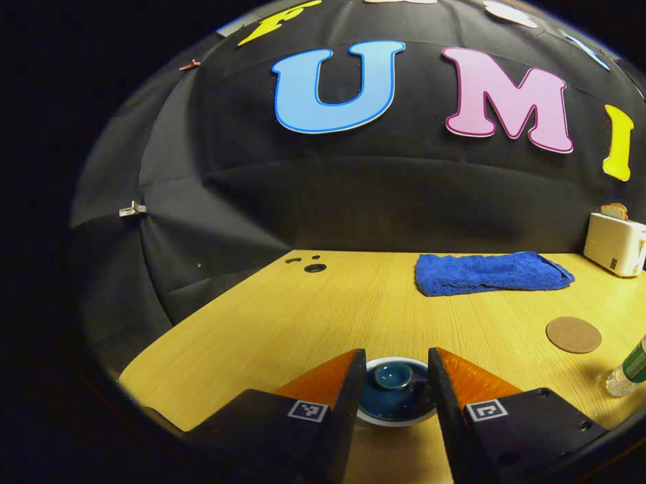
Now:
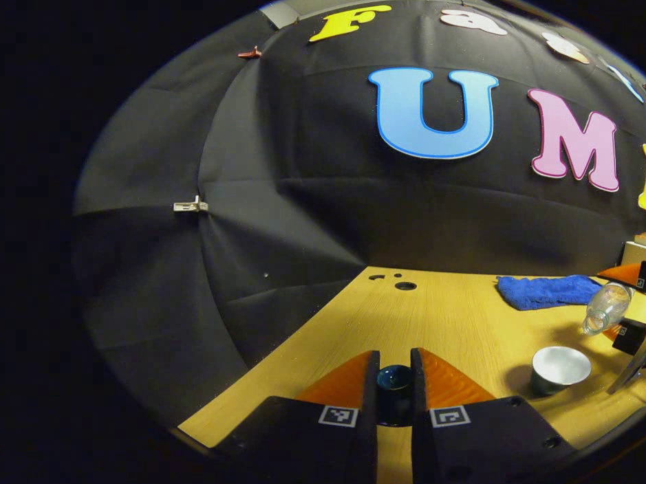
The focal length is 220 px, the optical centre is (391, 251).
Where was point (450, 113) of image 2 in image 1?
[347, 84]
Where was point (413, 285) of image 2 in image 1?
[324, 267]
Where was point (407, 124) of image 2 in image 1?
[302, 103]
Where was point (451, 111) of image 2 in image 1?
[348, 83]
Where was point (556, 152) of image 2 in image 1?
[478, 109]
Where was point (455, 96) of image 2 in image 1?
[354, 68]
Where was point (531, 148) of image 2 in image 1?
[446, 108]
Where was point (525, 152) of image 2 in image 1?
[439, 113]
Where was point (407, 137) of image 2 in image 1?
[301, 115]
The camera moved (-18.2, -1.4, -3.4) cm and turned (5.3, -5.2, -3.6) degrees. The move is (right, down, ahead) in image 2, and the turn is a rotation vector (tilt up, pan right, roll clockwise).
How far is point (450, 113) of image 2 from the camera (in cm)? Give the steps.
Same point in image 1: (347, 84)
Lens distortion: too large to triangulate
Estimated depth ≈ 42.4 cm
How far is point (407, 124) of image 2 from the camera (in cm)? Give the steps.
Same point in image 1: (302, 103)
Lens distortion: too large to triangulate
Estimated depth ≈ 45.2 cm
